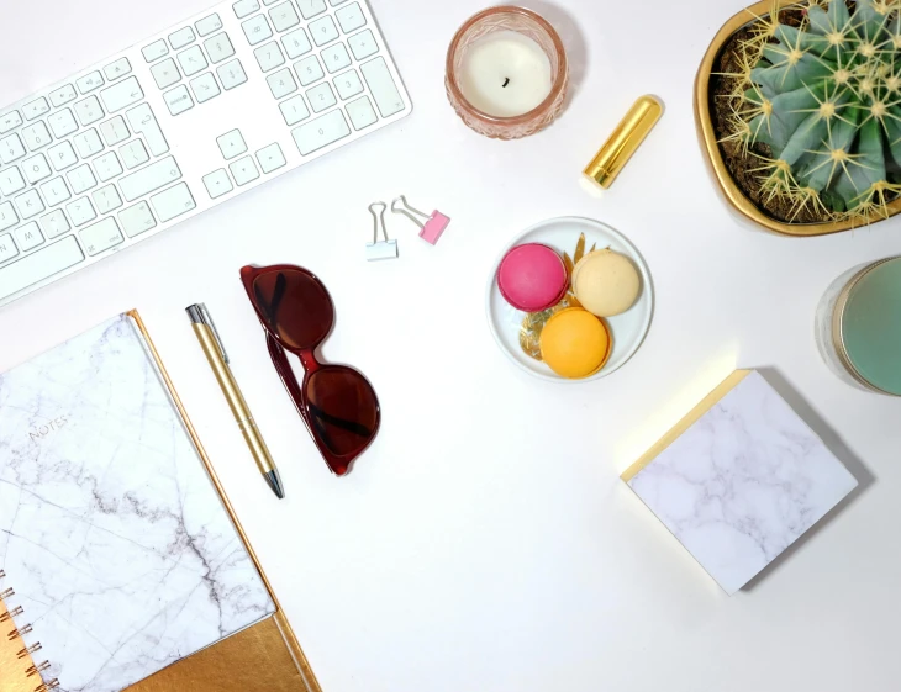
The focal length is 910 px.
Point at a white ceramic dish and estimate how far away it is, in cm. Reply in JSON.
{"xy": [562, 243], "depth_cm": 57.8}
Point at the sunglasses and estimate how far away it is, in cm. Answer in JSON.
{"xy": [322, 383], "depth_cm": 58.3}
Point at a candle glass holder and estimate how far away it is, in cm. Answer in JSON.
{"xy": [527, 30], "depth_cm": 55.6}
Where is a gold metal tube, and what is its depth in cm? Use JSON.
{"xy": [625, 141], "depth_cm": 56.7}
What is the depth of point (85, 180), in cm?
57.6
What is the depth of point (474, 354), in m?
0.585
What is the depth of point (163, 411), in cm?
59.2
